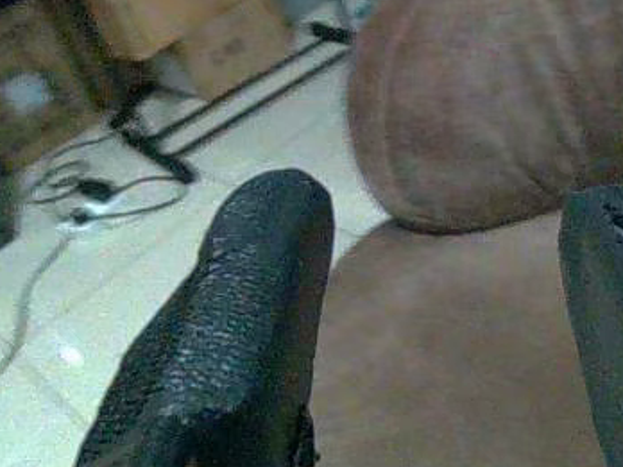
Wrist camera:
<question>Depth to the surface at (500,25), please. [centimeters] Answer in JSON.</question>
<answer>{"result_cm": 65}</answer>
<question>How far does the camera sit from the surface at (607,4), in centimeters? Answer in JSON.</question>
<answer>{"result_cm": 62}</answer>
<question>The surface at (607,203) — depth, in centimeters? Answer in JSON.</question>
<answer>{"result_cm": 9}</answer>
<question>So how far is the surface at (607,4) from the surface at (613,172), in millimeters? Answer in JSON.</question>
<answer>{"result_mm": 167}</answer>
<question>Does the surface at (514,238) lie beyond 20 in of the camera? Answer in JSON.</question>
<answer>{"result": true}</answer>
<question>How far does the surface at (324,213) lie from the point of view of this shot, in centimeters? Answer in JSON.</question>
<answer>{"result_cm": 10}</answer>
